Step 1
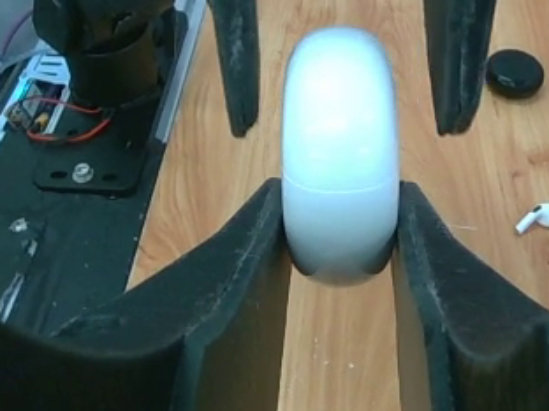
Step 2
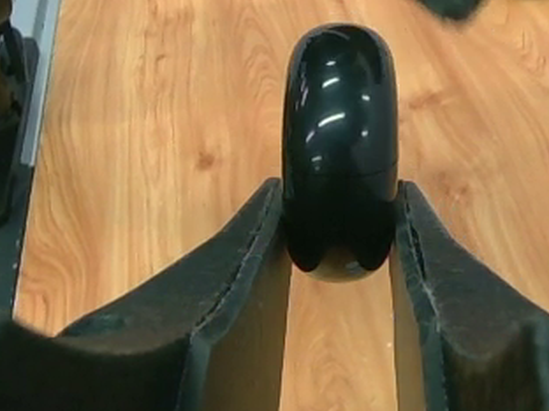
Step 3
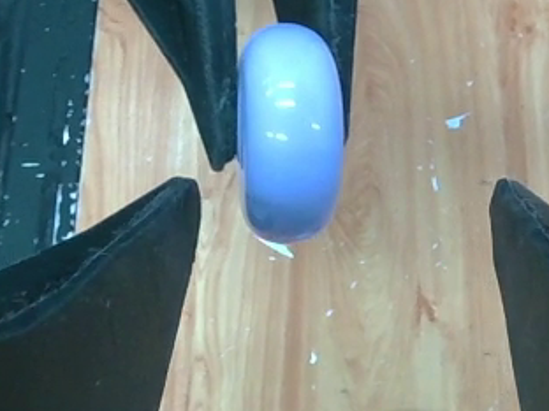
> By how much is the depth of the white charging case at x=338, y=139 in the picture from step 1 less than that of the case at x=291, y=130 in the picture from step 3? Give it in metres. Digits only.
0.024
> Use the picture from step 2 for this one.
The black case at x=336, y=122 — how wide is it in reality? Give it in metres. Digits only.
0.020
